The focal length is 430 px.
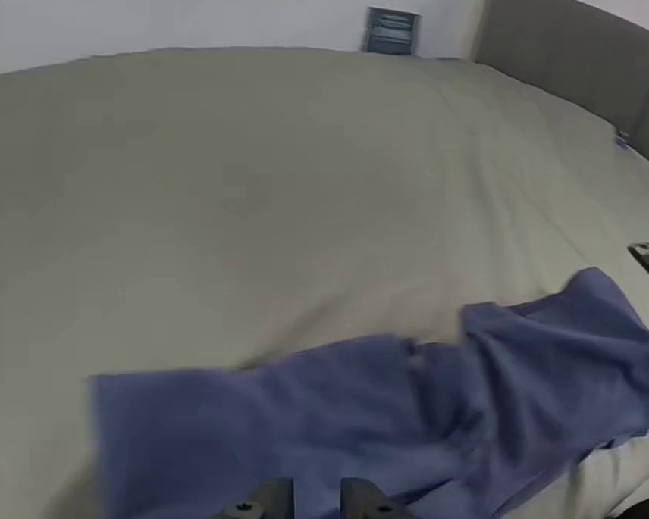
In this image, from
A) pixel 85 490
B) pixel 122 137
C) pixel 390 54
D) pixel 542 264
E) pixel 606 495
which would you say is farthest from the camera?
pixel 390 54

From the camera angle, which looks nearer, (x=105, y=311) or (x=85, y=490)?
(x=85, y=490)

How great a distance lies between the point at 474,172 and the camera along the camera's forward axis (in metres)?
0.61

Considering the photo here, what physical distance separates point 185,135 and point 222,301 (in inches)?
13.29

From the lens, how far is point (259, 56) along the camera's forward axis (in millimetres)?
984

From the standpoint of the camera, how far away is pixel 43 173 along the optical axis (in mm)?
473

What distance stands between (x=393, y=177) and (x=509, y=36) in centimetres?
91.2

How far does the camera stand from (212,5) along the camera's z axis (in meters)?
1.00

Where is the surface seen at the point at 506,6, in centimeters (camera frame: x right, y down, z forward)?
(54.6, -77.6, 109.6)

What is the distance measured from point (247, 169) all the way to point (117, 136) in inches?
8.62

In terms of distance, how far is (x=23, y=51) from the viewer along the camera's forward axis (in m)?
0.85

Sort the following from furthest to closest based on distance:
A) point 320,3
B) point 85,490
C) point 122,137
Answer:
point 320,3, point 122,137, point 85,490

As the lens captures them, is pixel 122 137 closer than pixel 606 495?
No

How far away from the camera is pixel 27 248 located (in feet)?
1.21

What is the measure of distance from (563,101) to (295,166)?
835mm

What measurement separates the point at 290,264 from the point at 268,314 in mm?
67

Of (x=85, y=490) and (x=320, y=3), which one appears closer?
(x=85, y=490)

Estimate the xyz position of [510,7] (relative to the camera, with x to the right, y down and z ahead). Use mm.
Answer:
(554, -767, 1087)

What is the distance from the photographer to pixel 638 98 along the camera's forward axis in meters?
0.78

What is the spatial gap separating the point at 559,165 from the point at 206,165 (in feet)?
1.94

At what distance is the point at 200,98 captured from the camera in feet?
2.34

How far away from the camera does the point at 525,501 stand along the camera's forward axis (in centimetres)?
24.6

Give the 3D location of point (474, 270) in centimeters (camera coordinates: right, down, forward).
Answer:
(15.7, 1.0, 43.5)
